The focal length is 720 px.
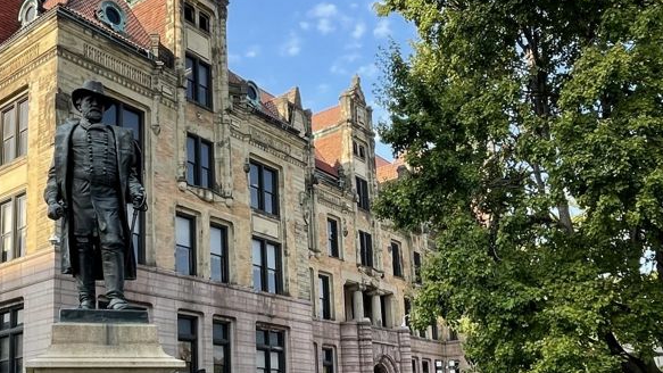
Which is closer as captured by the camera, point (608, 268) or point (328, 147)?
point (608, 268)

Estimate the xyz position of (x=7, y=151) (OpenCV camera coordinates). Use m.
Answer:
(-12.67, -1.35, 27.40)

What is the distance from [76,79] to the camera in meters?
26.5

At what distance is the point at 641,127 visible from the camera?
45.8ft

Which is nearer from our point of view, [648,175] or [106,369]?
[106,369]

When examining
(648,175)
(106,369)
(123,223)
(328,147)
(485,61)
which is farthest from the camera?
(328,147)

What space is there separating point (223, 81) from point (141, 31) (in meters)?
4.13

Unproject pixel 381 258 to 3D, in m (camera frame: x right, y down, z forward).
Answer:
(3.11, 4.72, 46.51)

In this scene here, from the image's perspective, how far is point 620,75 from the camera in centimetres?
1468

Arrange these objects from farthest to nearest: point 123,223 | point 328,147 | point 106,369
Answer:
point 328,147 > point 123,223 > point 106,369

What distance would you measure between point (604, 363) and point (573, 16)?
8.23 metres

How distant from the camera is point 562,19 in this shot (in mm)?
17739

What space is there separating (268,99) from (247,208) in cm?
1009

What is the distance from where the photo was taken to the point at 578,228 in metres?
16.5

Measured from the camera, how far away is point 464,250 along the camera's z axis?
15.6 meters

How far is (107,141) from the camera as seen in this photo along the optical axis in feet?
26.6

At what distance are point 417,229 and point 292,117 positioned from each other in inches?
876

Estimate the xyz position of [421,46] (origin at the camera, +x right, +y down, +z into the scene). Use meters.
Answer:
(2.28, -3.61, 19.73)

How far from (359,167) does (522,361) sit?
106ft

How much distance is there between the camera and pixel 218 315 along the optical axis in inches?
1173

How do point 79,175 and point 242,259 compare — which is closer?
point 79,175

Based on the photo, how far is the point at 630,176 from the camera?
1377 cm

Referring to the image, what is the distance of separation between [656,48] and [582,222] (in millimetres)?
3655
